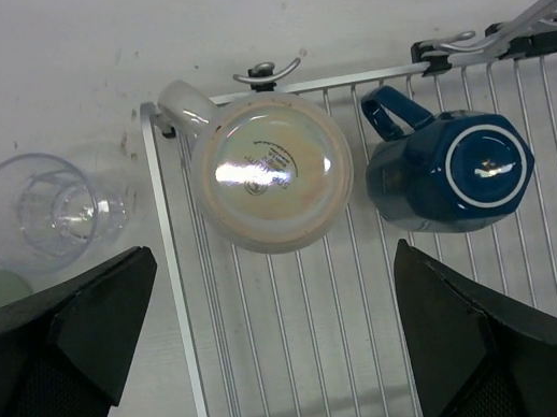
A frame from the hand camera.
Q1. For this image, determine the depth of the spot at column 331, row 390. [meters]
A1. 0.378 meters

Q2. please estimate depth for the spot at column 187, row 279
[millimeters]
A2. 374 millimeters

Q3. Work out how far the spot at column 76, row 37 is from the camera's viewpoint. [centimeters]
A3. 37.7 centimeters

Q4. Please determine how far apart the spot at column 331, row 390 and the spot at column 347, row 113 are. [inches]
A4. 10.0 inches

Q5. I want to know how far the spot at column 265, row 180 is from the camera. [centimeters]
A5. 21.7 centimeters

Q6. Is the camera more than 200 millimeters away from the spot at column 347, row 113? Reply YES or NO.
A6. YES

